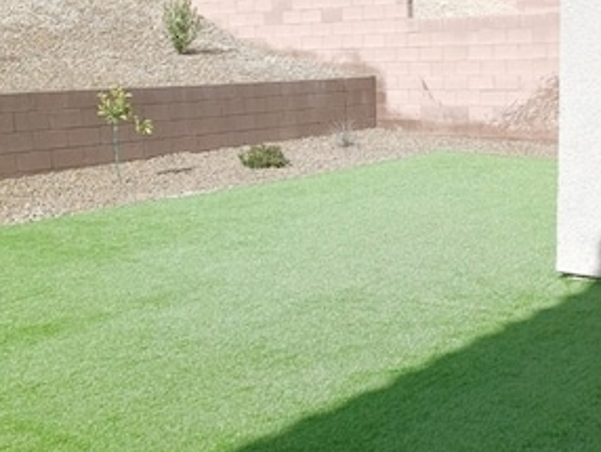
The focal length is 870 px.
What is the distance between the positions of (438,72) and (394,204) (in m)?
5.22

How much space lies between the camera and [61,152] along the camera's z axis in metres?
9.65

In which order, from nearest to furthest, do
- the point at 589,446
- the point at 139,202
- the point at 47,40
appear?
the point at 589,446
the point at 139,202
the point at 47,40

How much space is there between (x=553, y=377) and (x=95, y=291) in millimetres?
3089

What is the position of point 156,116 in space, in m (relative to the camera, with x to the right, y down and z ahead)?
(-1.69, -1.30, 10.54)

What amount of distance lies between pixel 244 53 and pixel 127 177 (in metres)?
5.18

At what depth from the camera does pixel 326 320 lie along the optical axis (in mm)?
4942

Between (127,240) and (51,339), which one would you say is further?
(127,240)

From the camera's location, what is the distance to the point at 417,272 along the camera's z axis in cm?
587

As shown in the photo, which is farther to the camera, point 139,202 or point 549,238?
point 139,202

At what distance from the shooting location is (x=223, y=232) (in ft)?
24.2

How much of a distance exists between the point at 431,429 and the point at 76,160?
7.14m

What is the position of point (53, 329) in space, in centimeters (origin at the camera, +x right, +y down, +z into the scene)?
(-137, 58, 501)

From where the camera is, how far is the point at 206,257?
6555 mm

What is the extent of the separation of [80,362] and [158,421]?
907 mm

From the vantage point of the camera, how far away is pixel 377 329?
4753mm

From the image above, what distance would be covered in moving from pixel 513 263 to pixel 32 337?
314 centimetres

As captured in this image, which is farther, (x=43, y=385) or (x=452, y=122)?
(x=452, y=122)

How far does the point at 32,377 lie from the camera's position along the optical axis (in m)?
4.28

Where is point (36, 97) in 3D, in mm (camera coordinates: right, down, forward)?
(-2739, -1340, 9369)

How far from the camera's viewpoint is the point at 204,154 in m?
11.1

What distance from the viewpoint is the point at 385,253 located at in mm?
6440

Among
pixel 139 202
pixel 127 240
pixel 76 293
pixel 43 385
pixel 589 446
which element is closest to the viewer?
pixel 589 446
